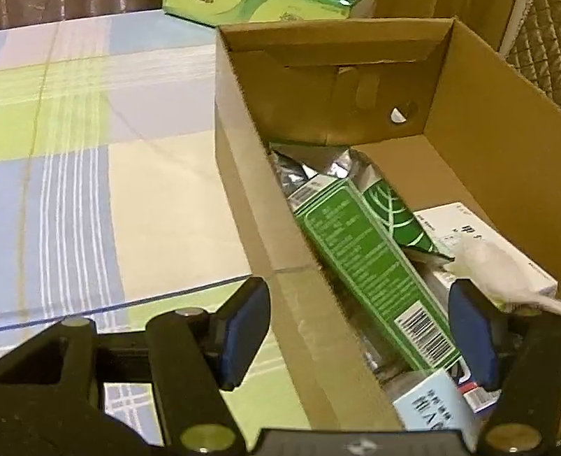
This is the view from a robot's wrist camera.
1. Report the depth value at the spot at pixel (207, 4). Tell me briefly.
Somewhere near 587 mm.
2. What depth does the camera see the spot at pixel (475, 50) at? Tell me briefly.
Roughly 379 mm from the viewpoint.
3. Which of the spot at pixel (58, 302) and the spot at pixel (334, 220) is the camera farther from? Tell me briefly.
The spot at pixel (58, 302), by depth.
4. The spot at pixel (107, 57): less than 400 mm from camera?
No
5. Measure the straight-line distance from the spot at pixel (107, 57) to the spot at pixel (215, 240). Tell me briefly.
About 297 mm.
6. Please tell me whether the spot at pixel (215, 240) or the spot at pixel (555, 77) is farther from the camera. Tell me briefly.
The spot at pixel (555, 77), it's more distant.
7. What is the true 3D distance from the spot at pixel (475, 50) to the spot at pixel (58, 302)? Tell me briefly.
Around 365 mm, point to point.
